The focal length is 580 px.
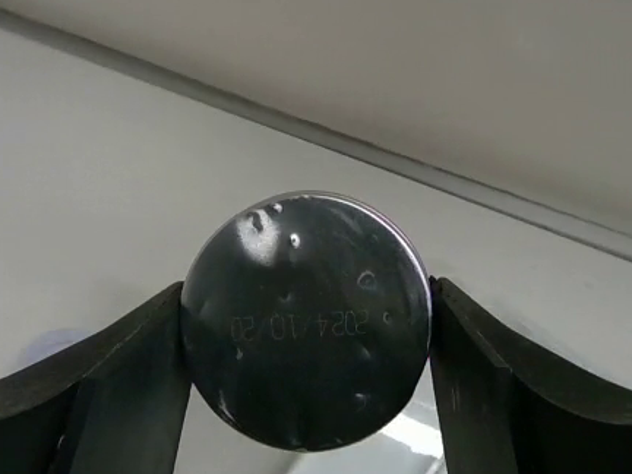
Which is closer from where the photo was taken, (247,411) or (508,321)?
(247,411)

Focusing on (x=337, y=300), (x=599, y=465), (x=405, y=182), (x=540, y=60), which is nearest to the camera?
(x=599, y=465)

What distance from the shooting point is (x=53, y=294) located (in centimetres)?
46.2

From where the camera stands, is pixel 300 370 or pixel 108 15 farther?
pixel 108 15

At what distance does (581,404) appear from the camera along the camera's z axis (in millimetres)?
70

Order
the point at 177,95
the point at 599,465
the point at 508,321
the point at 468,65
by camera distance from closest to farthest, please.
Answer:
the point at 599,465 < the point at 468,65 < the point at 508,321 < the point at 177,95

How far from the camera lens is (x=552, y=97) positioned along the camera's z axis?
399 millimetres

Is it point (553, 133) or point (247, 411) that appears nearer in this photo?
point (247, 411)

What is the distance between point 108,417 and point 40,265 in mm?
426

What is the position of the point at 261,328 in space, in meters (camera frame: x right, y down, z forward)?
(-0.012, 0.019, 0.124)

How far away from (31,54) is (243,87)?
21.7cm

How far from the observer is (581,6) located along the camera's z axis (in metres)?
0.331

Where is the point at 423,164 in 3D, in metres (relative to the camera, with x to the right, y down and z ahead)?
(0.099, -0.066, 0.526)

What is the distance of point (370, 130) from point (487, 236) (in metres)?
0.140

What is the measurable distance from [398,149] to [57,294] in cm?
31.3

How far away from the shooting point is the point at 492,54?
0.389m

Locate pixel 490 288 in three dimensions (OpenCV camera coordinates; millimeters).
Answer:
(143, 42, 468)

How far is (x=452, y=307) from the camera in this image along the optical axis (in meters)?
0.120

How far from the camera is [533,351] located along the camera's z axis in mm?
93

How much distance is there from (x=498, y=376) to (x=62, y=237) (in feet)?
1.522

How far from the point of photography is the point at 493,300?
0.464m

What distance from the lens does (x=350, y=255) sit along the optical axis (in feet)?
0.401

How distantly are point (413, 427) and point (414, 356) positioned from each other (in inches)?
12.63
